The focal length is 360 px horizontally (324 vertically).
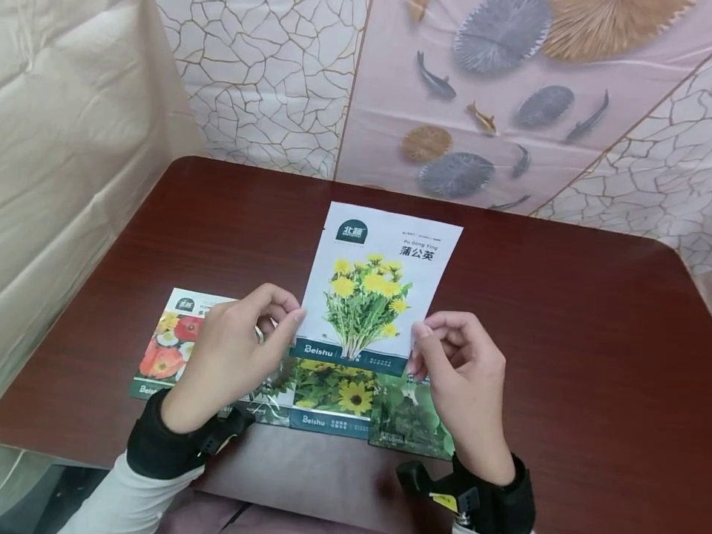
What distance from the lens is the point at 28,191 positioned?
1.114 ft

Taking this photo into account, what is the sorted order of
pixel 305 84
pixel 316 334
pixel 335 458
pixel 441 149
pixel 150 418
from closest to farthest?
pixel 150 418 → pixel 316 334 → pixel 335 458 → pixel 305 84 → pixel 441 149

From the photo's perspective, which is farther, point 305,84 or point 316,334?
point 305,84

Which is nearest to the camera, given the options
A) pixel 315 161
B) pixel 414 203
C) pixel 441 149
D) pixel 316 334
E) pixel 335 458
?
pixel 316 334

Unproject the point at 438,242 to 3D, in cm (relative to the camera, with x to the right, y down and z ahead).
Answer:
(7.0, -2.3, 32.5)

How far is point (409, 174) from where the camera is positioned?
0.683 metres

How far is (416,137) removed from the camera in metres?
0.602

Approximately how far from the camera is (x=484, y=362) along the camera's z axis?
0.314 metres

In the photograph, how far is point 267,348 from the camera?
291 millimetres

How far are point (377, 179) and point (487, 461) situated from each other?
1.768ft

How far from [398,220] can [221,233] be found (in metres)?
0.386

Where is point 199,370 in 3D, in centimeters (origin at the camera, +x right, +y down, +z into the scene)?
(-12.4, 9.1, 27.1)

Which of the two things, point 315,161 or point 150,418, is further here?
point 315,161

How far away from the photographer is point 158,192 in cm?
62.2

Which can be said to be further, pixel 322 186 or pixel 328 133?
pixel 322 186

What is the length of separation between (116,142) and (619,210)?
840 millimetres

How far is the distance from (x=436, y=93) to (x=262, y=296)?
0.427 meters

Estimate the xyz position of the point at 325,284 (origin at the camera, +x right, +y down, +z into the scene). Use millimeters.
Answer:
(-28, 18, 328)

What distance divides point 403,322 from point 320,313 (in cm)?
7.8

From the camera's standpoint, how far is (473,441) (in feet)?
0.999

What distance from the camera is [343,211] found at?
0.989 ft

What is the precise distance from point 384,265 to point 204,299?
0.316 metres

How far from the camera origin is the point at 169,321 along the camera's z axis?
47.6 centimetres
